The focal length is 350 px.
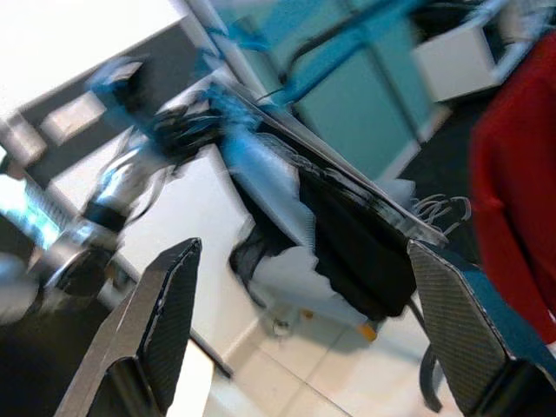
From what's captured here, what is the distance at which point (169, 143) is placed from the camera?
475 millimetres

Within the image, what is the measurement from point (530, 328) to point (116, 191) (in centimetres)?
48.6

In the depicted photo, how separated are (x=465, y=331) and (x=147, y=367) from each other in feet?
0.227

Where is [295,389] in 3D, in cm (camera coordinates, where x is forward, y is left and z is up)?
(105.9, -5.5, -56.9)

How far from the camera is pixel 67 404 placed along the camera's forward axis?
62mm

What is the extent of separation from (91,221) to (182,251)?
43.0 cm

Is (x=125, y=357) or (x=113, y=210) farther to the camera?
(x=113, y=210)

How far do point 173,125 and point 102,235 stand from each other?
174 mm

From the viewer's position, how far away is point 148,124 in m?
0.457

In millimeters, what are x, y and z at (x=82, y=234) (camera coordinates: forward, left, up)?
(450, 253, -41)

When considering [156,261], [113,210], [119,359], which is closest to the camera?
[119,359]

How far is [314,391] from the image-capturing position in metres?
1.020

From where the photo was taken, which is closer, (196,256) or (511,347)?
(511,347)

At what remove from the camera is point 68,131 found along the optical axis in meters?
1.075

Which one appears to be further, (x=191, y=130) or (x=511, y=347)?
(x=191, y=130)

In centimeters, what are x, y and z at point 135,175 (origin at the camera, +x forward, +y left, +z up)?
(48.2, 19.8, 3.8)

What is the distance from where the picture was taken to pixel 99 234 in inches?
18.10

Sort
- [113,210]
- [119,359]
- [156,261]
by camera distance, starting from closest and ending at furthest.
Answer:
[119,359], [156,261], [113,210]

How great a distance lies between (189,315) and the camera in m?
0.093

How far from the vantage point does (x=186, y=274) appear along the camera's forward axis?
9.3cm

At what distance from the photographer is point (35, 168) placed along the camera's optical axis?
1.043 meters

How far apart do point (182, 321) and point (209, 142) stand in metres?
0.432
